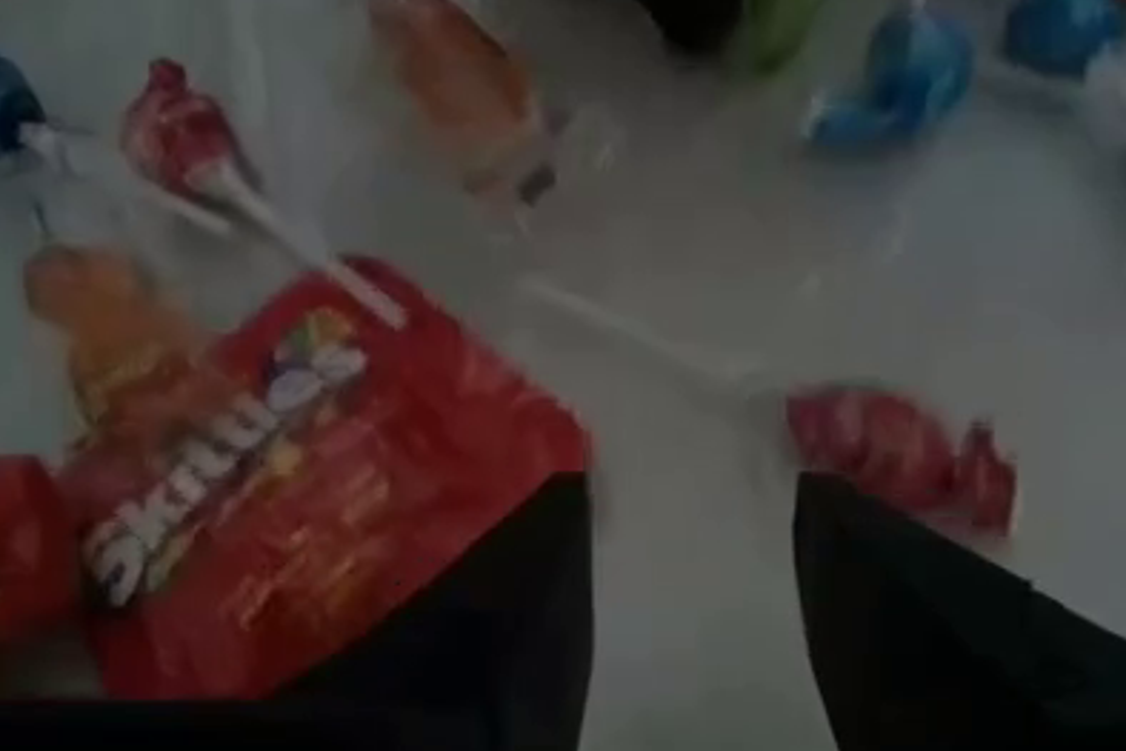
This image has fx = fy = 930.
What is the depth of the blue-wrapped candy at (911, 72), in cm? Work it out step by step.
Actual size ~ 3.1 cm
Edge pixels: (851, 149), (950, 24)
Size in the image = sqrt((950 - 851)**2 + (149 - 24)**2) = 159 px
Depth = focal length * actual size / size in the image = 930 * 3.1 / 159 = 18.1 cm
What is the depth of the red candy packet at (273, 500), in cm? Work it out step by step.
Actual size ~ 7.8 cm
Edge pixels: (91, 640), (479, 343)
Size in the image = sqrt((479 - 91)**2 + (640 - 343)**2) = 489 px
Depth = focal length * actual size / size in the image = 930 * 7.8 / 489 = 14.8 cm
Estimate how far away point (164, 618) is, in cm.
14.4
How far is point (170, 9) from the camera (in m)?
0.215
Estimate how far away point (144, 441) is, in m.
0.159
